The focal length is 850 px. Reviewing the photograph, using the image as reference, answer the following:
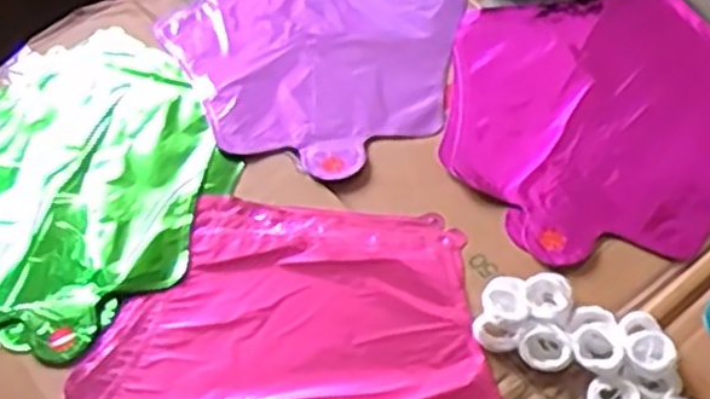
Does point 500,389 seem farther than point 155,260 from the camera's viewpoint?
No

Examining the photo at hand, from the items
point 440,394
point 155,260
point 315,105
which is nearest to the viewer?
point 440,394

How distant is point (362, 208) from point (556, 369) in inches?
6.57

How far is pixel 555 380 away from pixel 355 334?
0.119 m

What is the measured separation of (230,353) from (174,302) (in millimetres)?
55

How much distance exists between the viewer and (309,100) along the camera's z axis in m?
0.644

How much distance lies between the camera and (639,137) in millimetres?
610

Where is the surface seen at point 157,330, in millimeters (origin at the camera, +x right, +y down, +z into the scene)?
(-123, 82, 523)

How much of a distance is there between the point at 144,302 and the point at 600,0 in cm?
45.6

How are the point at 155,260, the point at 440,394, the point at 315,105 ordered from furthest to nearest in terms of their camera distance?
the point at 315,105, the point at 155,260, the point at 440,394

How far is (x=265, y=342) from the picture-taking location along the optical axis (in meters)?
0.514

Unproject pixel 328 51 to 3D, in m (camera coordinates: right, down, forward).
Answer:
(-0.022, -0.120, 0.685)

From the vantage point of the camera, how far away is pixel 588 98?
63.4 cm

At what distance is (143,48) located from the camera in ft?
2.281

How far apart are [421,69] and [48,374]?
35.0 cm

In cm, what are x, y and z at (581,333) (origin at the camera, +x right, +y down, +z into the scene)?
(13.0, 7.7, 49.3)

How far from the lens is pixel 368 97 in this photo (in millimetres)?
638

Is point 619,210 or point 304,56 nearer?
point 619,210

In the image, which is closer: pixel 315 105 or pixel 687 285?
pixel 687 285

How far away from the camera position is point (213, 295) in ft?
1.763

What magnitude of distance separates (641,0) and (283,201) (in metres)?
0.354

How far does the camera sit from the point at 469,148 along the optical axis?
0.605 meters

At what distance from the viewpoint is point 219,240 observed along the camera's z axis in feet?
1.837
